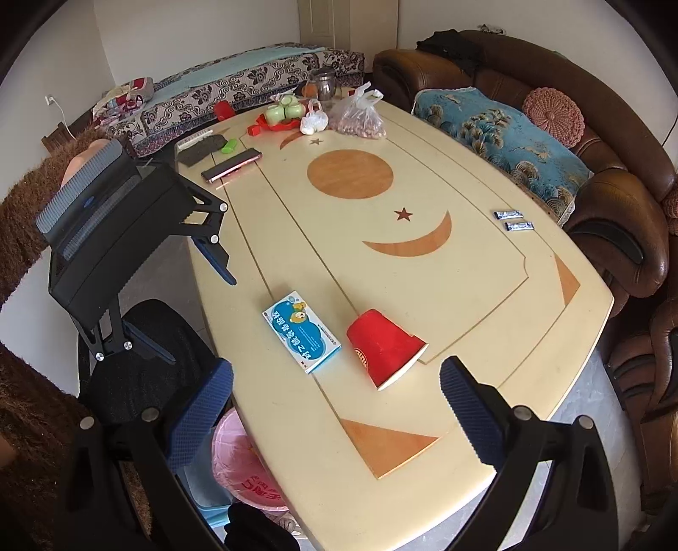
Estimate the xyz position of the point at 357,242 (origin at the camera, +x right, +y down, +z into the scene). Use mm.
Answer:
(39, -77, 453)

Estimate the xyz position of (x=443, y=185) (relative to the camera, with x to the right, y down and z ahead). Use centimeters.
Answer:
(25.1, -23.5, 53.5)

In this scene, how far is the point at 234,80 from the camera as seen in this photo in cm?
125.7

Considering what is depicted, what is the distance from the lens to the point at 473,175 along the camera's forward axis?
55.8 cm

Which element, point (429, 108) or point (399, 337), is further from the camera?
point (429, 108)

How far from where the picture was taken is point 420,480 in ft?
0.844

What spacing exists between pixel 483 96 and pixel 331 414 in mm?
1689

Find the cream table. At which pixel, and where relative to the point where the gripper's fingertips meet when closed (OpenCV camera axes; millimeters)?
(466, 297), offset (214, -19, 261)

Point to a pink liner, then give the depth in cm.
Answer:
(242,462), 51.1 cm

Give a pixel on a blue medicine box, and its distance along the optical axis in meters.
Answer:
(302, 331), 0.351 meters

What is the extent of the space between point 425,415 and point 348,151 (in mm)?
610

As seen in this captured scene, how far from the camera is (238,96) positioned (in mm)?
1365

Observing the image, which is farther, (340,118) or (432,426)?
(340,118)

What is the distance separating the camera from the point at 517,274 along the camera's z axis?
0.405m

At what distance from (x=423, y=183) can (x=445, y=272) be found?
24.2 cm

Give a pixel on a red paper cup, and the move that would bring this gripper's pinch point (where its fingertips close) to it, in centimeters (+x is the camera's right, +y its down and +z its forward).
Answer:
[384,348], offset (5.7, 3.7, 17.1)

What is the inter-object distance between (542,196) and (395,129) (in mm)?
616

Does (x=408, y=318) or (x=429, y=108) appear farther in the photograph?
(x=429, y=108)

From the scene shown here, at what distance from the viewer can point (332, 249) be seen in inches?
17.64

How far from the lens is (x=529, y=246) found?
0.439m

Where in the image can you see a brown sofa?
(615, 212)

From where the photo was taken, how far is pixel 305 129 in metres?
0.654

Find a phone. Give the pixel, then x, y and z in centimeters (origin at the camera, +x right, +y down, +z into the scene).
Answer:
[231, 165], at (-27.0, -31.2, 58.6)
